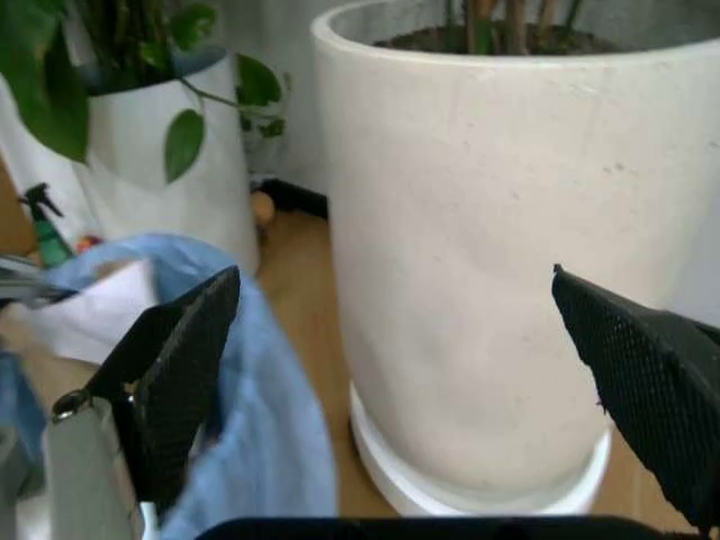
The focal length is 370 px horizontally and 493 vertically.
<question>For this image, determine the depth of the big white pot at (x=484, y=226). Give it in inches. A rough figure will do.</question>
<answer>11 in</answer>
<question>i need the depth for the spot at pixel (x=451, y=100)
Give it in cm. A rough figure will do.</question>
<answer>25 cm</answer>
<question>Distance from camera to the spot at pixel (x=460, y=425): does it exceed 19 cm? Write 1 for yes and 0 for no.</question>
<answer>1</answer>
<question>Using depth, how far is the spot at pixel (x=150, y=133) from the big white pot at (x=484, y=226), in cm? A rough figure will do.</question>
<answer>65 cm</answer>
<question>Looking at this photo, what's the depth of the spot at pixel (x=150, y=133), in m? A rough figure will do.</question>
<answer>0.67 m</answer>
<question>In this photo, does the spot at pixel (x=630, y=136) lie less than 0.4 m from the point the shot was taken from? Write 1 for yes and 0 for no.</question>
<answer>1</answer>
